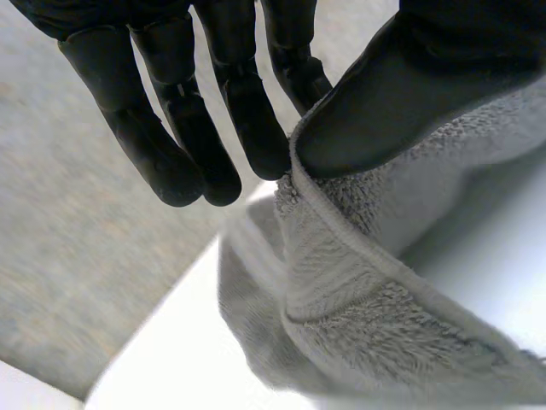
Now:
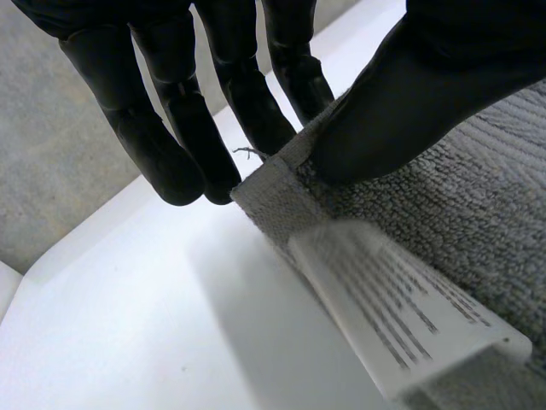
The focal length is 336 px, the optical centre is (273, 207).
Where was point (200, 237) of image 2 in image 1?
[242, 359]
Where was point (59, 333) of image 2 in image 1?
out of view
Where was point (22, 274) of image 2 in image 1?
[82, 401]
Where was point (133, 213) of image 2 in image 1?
[177, 331]
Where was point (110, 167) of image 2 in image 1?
[148, 285]
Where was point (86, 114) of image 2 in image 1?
[123, 245]
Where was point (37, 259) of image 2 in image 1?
[95, 383]
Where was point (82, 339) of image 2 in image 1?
out of view
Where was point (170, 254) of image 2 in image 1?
[218, 377]
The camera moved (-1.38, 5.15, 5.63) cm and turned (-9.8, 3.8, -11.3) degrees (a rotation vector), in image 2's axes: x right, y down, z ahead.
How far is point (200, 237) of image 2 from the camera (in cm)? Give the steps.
Match in image 1: (242, 359)
Lens distortion: small
With the camera's turn undone = (242, 359) rotated by (9.8, -3.8, 11.3) degrees = (199, 285)
Disparity in y = 285 - 237 = 48 px
Pixels from centre = 285 - 207 = 78 px
Depth = (focal length * move down - pixels from centre * move ahead) / disparity = (336 * 5.15 - 78 * 5.63) / 48 = (1730.4 - 439.14) / 48 = 1291.26 / 48 = 26.9 cm
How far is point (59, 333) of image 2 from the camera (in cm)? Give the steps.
Match in image 1: out of view, so can't triangulate
Depth: about 28.3 cm
